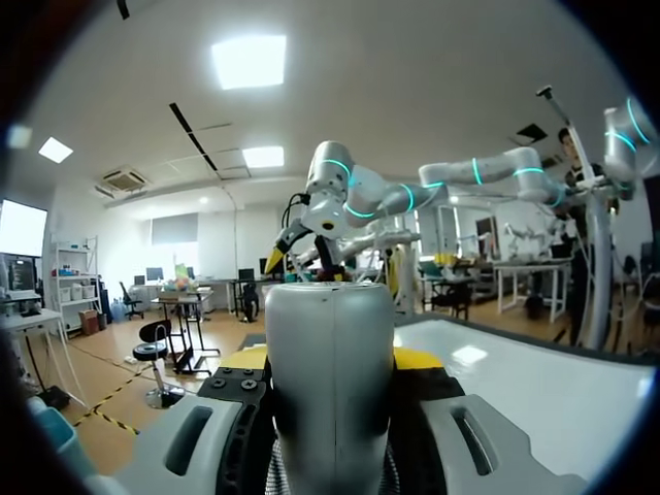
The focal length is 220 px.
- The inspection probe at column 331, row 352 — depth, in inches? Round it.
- I'd estimate 3 inches.
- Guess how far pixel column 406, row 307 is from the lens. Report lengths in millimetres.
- It's roughly 2220 millimetres from the lens.
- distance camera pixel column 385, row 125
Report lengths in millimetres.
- I'd estimate 2368 millimetres.
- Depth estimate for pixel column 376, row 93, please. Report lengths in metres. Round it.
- 1.76 metres, roughly.
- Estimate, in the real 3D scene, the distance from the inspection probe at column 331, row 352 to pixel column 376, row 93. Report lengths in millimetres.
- 2432 millimetres or so.
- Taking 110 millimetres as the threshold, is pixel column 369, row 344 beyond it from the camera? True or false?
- false
